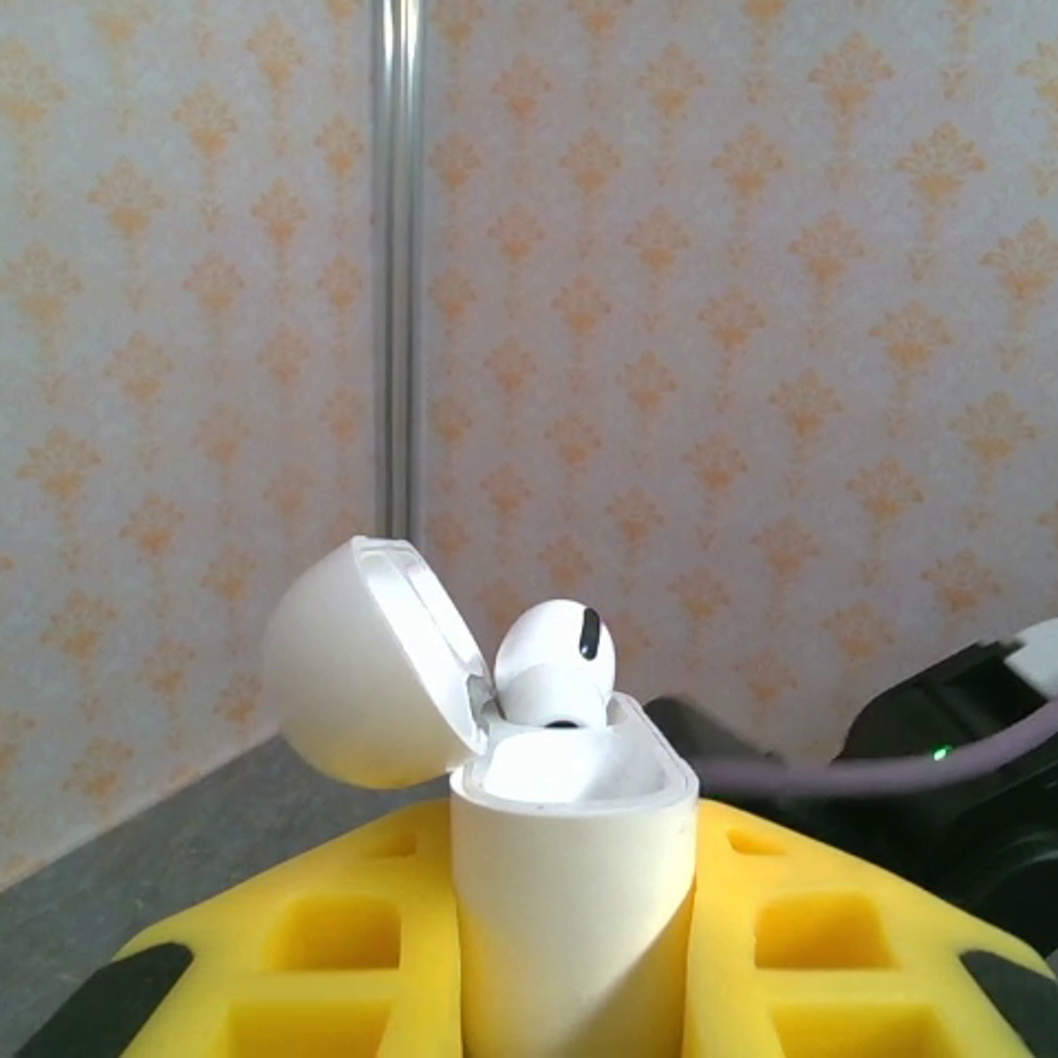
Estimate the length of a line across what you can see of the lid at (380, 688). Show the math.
Physical size ≈ 1.9 cm
Opposite edges: (309, 570), (433, 776)
Size in the image = √((433 − 309)² + (776 − 570)²) = 240 px
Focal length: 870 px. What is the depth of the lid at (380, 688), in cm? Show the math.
Distance = focal length × physical size ÷ size in the image = 870 × 1.9 ÷ 240 = 6.9 cm
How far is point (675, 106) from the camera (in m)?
0.70
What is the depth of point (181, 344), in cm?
67.7
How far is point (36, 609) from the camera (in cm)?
61.7
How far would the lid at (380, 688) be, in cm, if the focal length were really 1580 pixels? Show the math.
Distance = focal length × physical size ÷ size in the image = 1580 × 1.9 ÷ 240 = 12.5 cm
